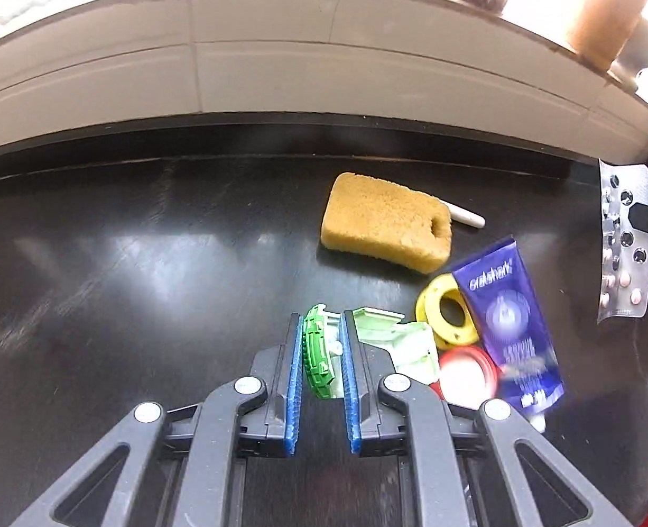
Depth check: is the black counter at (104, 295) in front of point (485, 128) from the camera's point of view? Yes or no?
Yes
